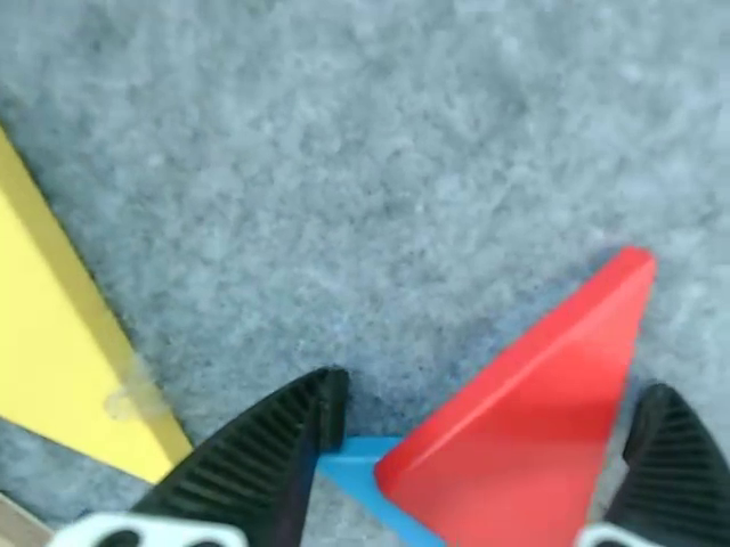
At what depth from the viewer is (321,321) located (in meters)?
0.110

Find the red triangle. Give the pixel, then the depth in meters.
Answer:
[548,365], 0.097 meters

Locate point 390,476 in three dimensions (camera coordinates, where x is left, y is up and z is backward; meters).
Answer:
(-0.003, -0.041, -0.104)

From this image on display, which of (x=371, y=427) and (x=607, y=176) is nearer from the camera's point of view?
(x=607, y=176)

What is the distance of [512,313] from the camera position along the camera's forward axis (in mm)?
106

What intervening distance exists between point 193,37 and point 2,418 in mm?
103

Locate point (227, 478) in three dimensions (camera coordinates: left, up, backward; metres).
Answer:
(0.024, -0.033, -0.085)

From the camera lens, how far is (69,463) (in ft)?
0.423

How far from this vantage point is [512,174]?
9.5 centimetres

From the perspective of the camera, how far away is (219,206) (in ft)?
0.332

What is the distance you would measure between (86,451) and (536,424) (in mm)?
101

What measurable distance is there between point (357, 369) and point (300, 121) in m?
0.054

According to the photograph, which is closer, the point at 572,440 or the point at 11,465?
the point at 572,440

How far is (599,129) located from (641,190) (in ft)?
0.048

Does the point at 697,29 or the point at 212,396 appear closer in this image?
the point at 697,29

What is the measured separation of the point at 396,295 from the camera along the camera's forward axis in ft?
0.349

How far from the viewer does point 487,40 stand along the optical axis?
0.086m

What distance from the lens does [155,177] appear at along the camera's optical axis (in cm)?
10.0
